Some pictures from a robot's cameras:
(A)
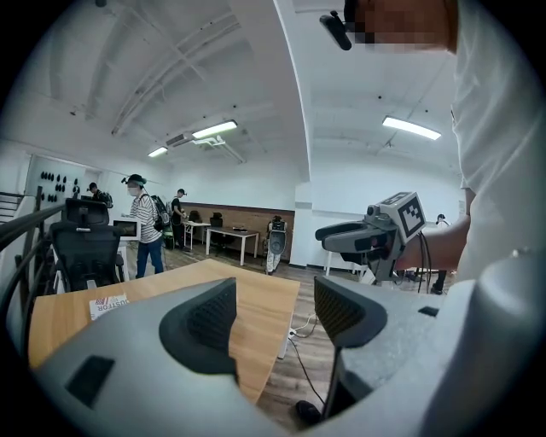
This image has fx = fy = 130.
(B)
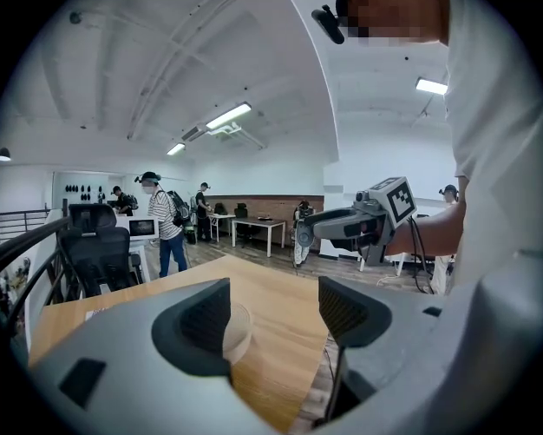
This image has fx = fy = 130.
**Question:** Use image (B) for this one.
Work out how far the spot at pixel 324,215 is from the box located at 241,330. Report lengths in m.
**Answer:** ~0.37 m.

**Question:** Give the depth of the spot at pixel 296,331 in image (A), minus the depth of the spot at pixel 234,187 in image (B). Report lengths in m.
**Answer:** -3.10 m.

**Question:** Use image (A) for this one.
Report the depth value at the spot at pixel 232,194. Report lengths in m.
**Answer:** ~3.87 m.

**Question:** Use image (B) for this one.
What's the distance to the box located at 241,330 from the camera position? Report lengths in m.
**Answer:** ~0.29 m.

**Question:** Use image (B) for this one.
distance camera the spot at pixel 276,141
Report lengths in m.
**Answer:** ~3.36 m.

